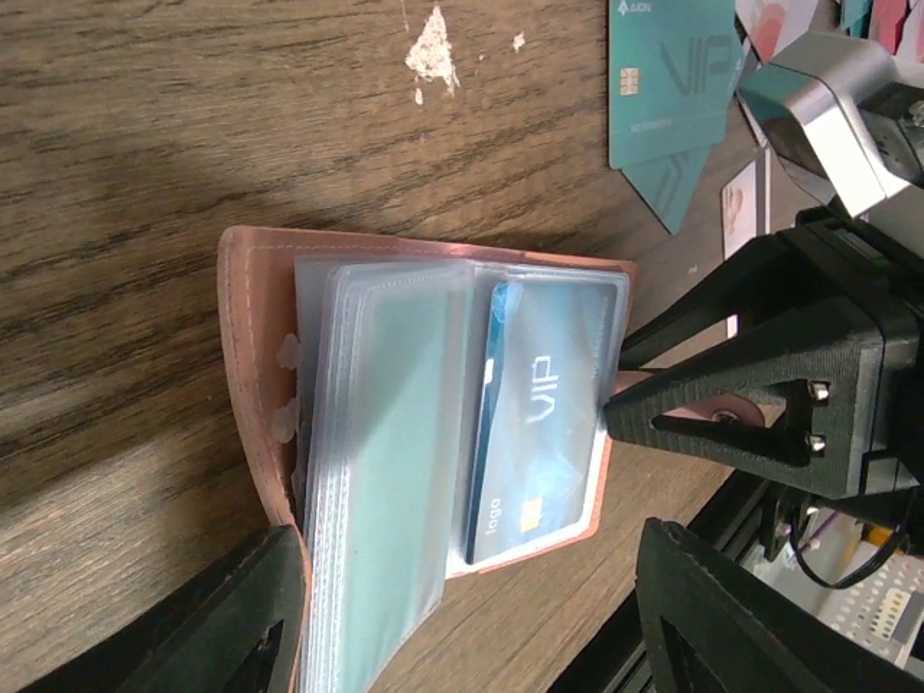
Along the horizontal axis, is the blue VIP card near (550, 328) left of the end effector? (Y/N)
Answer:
N
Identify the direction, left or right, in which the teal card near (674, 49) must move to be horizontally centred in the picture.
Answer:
left
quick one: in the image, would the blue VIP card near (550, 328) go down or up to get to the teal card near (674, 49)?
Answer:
up
